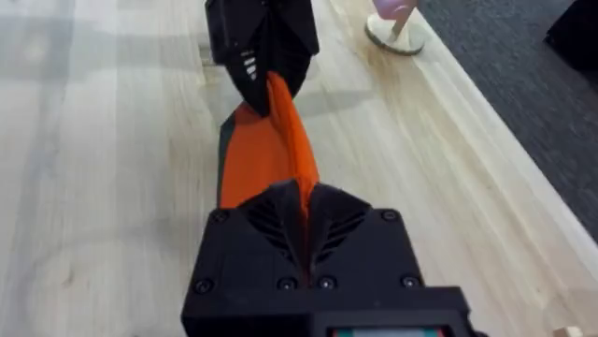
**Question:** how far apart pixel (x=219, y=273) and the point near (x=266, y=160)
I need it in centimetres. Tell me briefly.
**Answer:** Estimated: 15.3cm.

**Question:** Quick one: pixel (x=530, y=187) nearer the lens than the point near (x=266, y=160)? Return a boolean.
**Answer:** false

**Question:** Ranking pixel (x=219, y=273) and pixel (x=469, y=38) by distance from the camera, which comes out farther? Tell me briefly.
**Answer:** Pixel (x=469, y=38).

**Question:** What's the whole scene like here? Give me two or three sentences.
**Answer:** A black gripper in the foreground and another black gripper beyond it are both at an orange, fabric-like item over a light wooden tabletop. Near the table's edge stands a pinkish object on a round, pale base. Dark grey carpet-like flooring is visible beyond the table, with something black at the edge of the view.

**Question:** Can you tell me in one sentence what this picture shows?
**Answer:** Two black robotic grippers are at an orange piece of fabric-like material above a pale wooden table.

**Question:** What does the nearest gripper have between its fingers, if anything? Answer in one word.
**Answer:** Fabric

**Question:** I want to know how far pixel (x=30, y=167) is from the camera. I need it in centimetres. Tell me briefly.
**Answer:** Pixel (x=30, y=167) sits about 28.9cm away.

